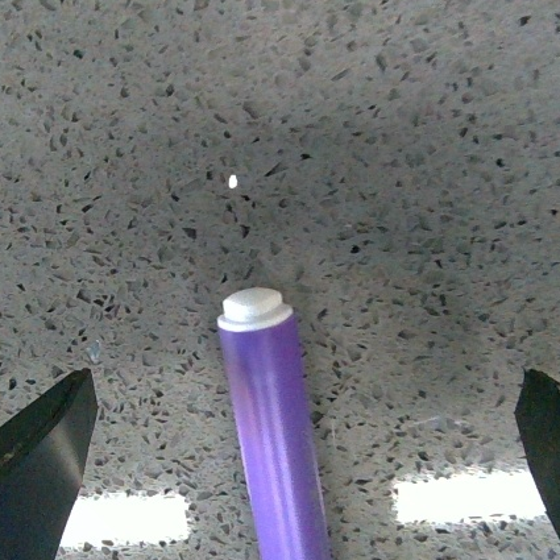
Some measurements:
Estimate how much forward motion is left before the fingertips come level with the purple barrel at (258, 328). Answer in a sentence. Counting only the direction the gripper points, the purple barrel at (258, 328) is ahead of the jaw tips by 0.007 m.
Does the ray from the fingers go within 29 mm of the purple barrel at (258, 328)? Yes
